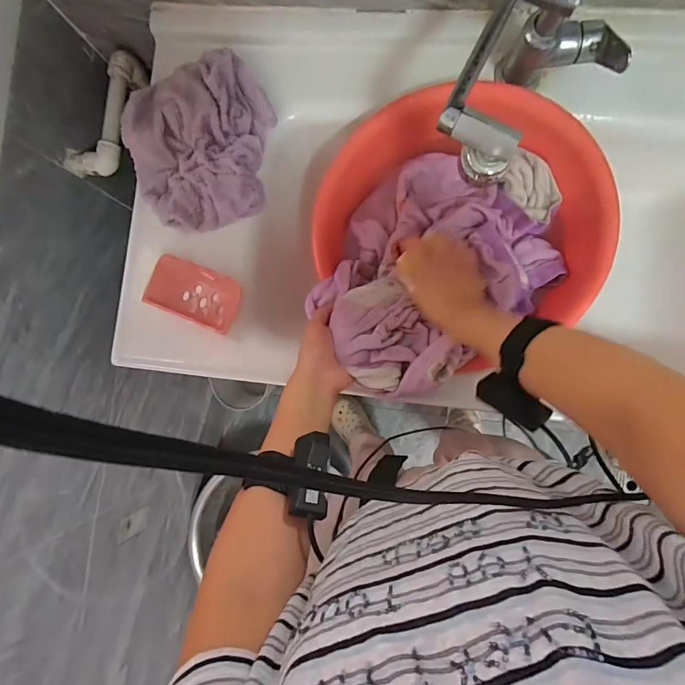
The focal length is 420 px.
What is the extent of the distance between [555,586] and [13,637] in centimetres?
86.7

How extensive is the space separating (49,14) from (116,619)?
1.180 meters

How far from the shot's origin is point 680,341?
593 mm

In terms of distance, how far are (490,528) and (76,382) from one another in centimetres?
77.5

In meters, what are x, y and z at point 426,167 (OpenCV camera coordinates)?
(0.120, -0.248, 0.601)

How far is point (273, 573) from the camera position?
13.67 inches

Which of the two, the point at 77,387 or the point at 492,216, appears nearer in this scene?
the point at 492,216

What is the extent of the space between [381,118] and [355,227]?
5.53 inches

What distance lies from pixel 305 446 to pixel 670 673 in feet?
0.912

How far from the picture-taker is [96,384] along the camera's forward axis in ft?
2.695

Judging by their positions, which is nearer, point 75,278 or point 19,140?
point 19,140

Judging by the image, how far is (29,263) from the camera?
65.1 centimetres

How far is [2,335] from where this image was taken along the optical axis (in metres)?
0.611

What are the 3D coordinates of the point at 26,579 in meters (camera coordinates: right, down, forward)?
(-0.519, 0.390, 0.697)

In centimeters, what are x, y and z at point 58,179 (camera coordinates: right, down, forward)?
(-45.9, -26.3, 68.4)

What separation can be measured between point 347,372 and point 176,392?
0.743m

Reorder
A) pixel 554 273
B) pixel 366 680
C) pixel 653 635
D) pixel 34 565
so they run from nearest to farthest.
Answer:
pixel 653 635
pixel 366 680
pixel 554 273
pixel 34 565

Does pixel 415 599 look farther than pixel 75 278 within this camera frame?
No

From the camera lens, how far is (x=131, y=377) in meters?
0.931

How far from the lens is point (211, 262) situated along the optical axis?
65.5 centimetres

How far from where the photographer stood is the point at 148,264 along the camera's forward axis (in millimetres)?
622

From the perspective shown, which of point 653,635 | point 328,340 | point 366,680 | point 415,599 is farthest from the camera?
point 328,340

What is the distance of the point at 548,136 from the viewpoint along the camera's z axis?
542 millimetres
